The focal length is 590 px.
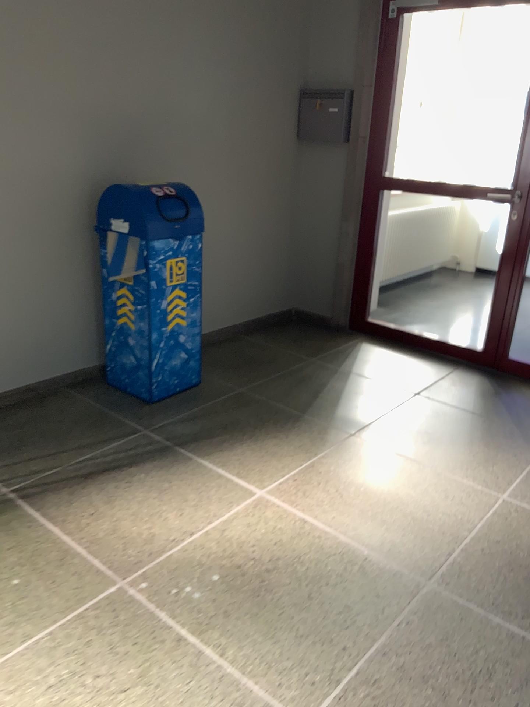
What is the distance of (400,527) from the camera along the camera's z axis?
222 cm

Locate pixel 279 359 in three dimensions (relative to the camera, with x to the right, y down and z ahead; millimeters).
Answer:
(80, 48, 3748)

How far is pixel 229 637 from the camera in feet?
5.58

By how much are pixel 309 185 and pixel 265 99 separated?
67 centimetres

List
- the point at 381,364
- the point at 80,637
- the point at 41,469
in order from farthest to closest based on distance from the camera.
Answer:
1. the point at 381,364
2. the point at 41,469
3. the point at 80,637

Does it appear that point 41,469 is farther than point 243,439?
No

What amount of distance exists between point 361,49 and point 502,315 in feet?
6.28

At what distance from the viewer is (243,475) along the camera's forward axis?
8.23 ft

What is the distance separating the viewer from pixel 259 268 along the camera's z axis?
427 cm

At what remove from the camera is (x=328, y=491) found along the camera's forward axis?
242 centimetres

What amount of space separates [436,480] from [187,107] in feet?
7.94

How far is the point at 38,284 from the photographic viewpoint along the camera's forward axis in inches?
116

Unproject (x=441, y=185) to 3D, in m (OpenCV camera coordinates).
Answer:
(1.11, -1.06, 3.76)

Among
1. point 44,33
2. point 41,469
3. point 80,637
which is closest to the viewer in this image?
point 80,637

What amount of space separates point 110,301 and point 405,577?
195cm

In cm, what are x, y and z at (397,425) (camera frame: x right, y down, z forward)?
(66, 37, 299)

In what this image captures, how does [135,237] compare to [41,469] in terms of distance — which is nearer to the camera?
[41,469]

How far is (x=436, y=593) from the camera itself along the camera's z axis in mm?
1907

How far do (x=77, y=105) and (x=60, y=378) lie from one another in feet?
4.55

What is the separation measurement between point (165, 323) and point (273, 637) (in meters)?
1.67

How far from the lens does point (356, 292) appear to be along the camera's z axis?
4.25 metres

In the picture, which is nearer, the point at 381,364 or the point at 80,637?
the point at 80,637

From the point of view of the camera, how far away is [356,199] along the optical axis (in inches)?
160
